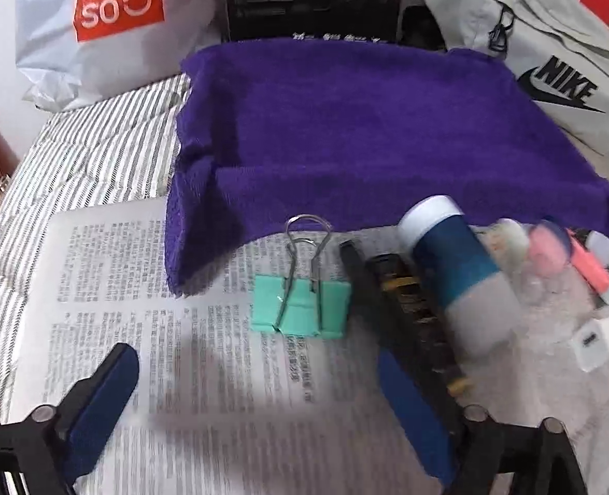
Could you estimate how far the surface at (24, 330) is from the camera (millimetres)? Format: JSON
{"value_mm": 125}
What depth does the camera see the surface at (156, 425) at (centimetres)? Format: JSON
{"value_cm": 10.9}
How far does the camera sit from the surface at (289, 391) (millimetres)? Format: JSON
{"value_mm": 125}
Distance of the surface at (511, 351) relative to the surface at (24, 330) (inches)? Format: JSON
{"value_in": 10.8}
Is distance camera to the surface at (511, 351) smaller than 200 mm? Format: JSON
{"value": true}
